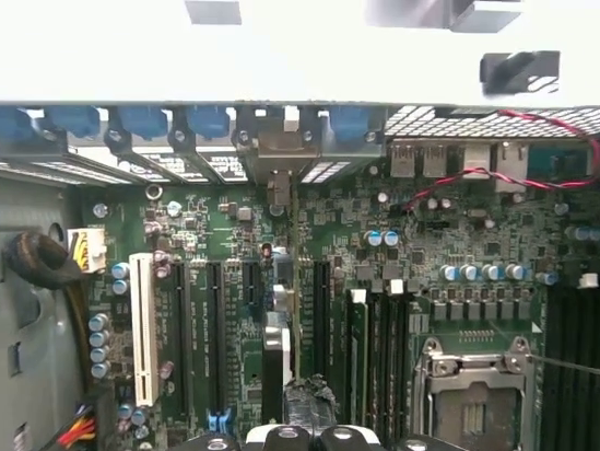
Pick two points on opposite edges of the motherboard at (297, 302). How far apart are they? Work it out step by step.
Real size ≈ 27.4 cm
Edge pixels: (89, 295), (547, 311)
Size in pixels = √((547 - 89)² + (311 - 295)²) = 458 px
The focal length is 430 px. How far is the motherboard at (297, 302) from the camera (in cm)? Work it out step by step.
Distance from the camera = focal length · real size / size in pixels = 430 · 27.4 / 458 = 25.7 cm
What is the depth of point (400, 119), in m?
0.176
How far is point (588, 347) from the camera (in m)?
0.264
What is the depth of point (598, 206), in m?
0.256
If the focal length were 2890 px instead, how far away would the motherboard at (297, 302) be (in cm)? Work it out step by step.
Distance from the camera = focal length · real size / size in pixels = 2890 · 27.4 / 458 = 172.9 cm
